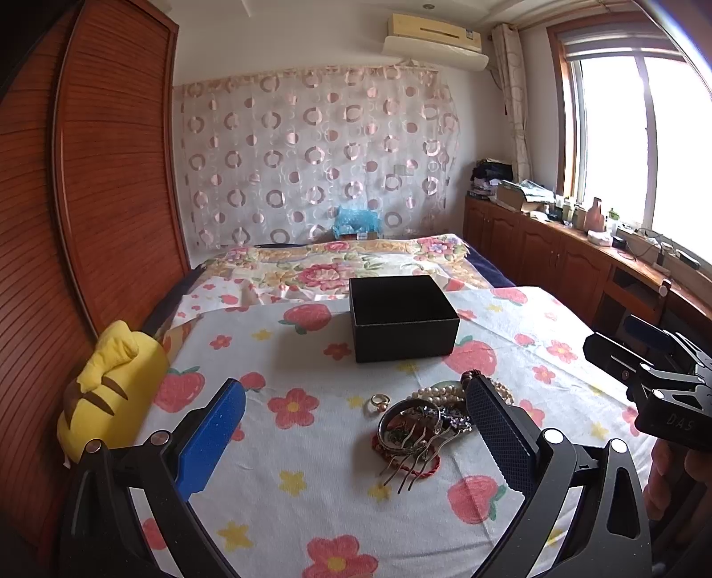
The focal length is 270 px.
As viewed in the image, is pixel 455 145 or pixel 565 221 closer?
pixel 565 221

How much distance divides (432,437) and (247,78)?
2.43 m

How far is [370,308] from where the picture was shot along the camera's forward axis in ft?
1.41

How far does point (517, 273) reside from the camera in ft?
5.44

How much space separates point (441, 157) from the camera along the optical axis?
1972 millimetres

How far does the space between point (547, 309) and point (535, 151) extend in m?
2.04

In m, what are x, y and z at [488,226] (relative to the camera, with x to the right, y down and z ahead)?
(1.060, -0.605, 1.947)

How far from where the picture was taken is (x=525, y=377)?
0.29m

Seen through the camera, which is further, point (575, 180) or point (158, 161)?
point (575, 180)

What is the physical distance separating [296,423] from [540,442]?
0.796ft

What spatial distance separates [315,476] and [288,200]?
6.975 ft

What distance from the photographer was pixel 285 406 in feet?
0.91

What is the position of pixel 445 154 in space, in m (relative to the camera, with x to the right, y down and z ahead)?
(0.752, -1.240, 1.961)

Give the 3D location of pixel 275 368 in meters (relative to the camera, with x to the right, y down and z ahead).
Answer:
(-0.101, 0.084, 0.327)

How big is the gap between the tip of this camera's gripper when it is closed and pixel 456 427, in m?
0.15

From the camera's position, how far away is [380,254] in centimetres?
142.8

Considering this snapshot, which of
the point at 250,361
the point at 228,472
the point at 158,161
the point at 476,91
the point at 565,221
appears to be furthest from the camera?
the point at 476,91

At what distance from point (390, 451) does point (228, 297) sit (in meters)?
0.95

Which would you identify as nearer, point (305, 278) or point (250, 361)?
point (250, 361)

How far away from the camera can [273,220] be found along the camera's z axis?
6.863ft

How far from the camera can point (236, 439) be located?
0.23 m

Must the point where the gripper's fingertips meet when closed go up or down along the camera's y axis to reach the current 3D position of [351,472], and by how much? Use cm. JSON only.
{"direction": "down", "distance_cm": 11.6}

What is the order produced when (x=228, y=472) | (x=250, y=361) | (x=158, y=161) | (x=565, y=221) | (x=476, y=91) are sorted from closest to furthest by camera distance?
(x=228, y=472) < (x=250, y=361) < (x=158, y=161) < (x=565, y=221) < (x=476, y=91)

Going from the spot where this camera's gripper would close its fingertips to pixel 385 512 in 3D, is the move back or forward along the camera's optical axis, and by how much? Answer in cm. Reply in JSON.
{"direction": "forward", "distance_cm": 4.3}

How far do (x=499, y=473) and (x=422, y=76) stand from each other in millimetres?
2486

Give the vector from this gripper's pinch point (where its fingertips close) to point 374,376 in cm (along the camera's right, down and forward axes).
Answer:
(2.2, 5.3, 18.5)

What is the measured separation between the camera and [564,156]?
1.35 m
